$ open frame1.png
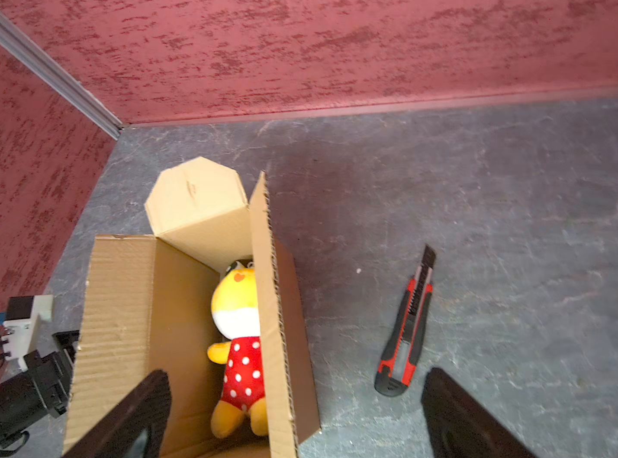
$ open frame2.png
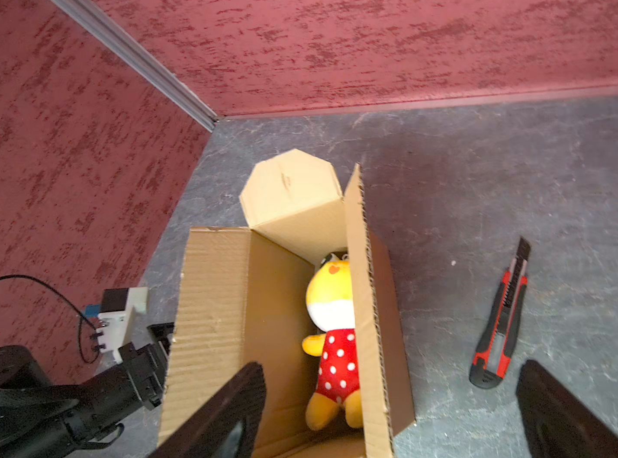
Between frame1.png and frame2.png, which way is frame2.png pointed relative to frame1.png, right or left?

left

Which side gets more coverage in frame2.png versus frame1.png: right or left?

left

